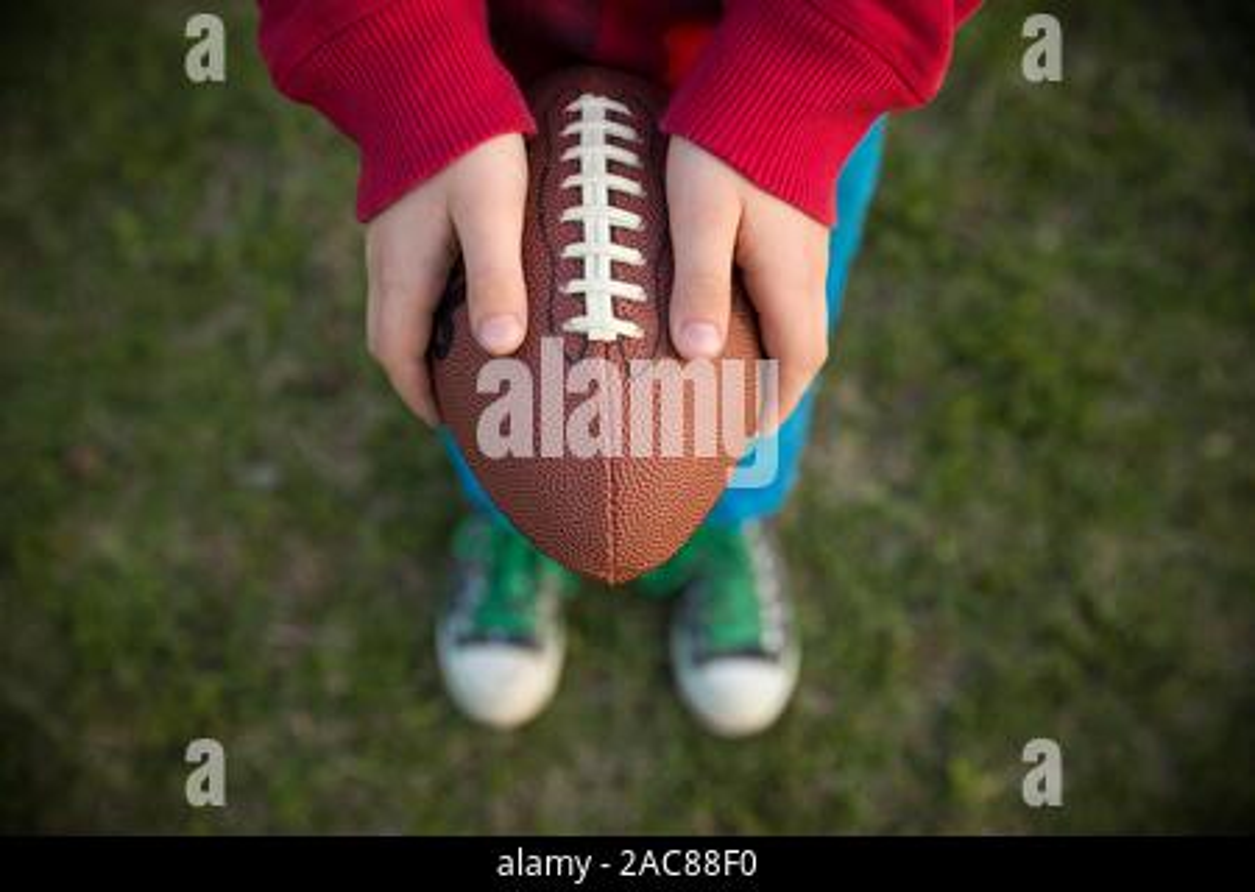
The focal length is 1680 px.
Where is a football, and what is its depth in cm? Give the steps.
Location: (598, 352)
Opposite edges: (587, 68), (609, 581)
Apparent span = √((609 - 587)² + (581 - 68)²) = 513 px
Actual span ≈ 24.0 cm
Depth = focal length × actual span / apparent span = 1680 × 24.0 / 513 = 78.6 cm
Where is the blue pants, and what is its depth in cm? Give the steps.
Location: (799, 419)
Opposite edges: (503, 519), (882, 118)
Apparent span = √((882 - 503)² + (519 - 118)²) = 552 px
Actual span ≈ 30.6 cm
Depth = focal length × actual span / apparent span = 1680 × 30.6 / 552 = 93.1 cm
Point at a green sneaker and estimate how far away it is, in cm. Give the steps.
Location: (500, 625)
Opposite edges: (500, 525), (503, 726)
Apparent span = √((503 - 500)² + (726 - 525)²) = 201 px
Actual span ≈ 14.0 cm
Depth = focal length × actual span / apparent span = 1680 × 14.0 / 201 = 117.0 cm
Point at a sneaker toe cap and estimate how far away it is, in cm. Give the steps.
Location: (500, 681)
Opposite edges: (444, 673), (553, 689)
Apparent span = √((553 - 444)² + (689 - 673)²) = 110 px
Actual span ≈ 7.6 cm
Depth = focal length × actual span / apparent span = 1680 × 7.6 / 110 = 116.1 cm
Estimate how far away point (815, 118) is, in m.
0.78
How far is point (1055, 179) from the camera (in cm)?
137.6
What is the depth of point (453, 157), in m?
0.77
